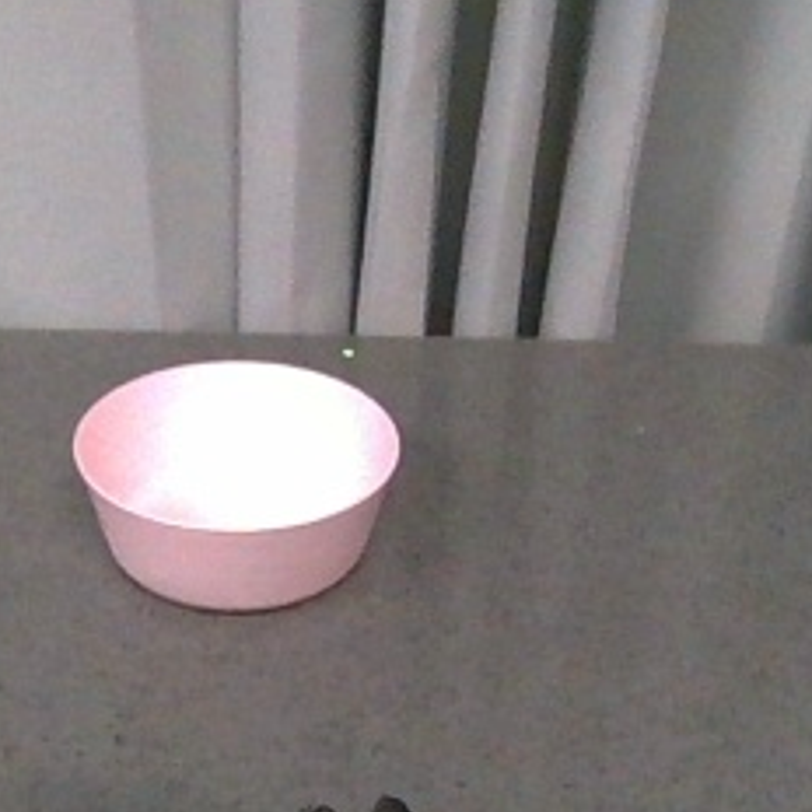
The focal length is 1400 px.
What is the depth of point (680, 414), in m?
0.637
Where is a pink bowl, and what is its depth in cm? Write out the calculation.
Position in the image: (232, 474)
Edges: (85, 486), (386, 486)
Apparent size = 386 − 85 = 301 px
Actual size ≈ 11.1 cm
Distance from the camera = focal length × actual size ÷ apparent size = 1400 × 11.1 ÷ 301 = 51.6 cm
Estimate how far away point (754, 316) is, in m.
0.699
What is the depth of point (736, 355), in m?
0.690
